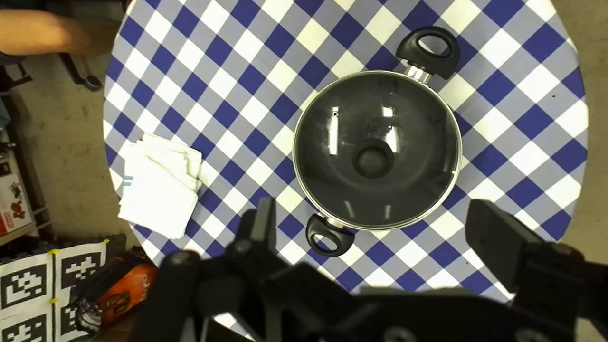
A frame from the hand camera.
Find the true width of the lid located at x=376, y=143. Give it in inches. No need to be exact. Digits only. 10
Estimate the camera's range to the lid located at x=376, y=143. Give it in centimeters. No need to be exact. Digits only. 48
